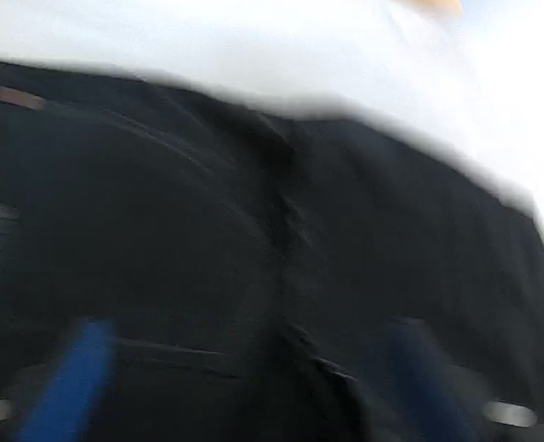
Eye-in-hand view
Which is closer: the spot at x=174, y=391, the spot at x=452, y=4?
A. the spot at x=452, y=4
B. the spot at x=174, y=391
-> B
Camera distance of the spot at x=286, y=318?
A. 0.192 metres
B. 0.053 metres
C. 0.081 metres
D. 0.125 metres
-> A
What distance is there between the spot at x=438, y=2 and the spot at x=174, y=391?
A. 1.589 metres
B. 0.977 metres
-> B
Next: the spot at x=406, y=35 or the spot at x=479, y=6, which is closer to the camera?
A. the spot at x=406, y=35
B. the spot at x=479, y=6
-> A
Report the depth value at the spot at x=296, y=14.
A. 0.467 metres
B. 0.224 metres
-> A
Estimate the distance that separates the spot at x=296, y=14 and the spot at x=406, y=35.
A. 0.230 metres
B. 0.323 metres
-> A
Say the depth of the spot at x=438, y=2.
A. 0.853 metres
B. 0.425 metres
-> A
